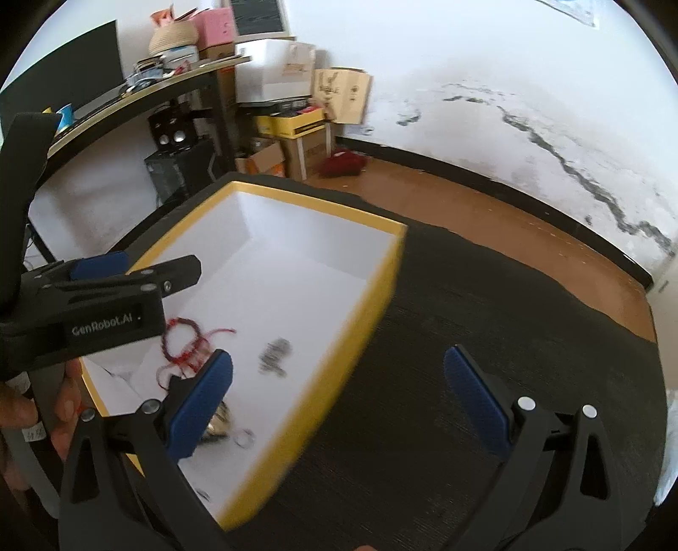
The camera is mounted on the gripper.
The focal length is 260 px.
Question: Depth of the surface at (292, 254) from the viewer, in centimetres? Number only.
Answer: 36.8

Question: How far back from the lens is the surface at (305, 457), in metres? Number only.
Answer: 0.204

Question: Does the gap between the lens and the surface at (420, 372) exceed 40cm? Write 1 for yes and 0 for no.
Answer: 0

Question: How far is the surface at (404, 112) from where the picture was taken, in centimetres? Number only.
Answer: 124.2

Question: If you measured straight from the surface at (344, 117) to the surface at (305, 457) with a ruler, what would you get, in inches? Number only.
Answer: 60.8

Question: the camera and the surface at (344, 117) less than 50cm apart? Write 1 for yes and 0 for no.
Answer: 0

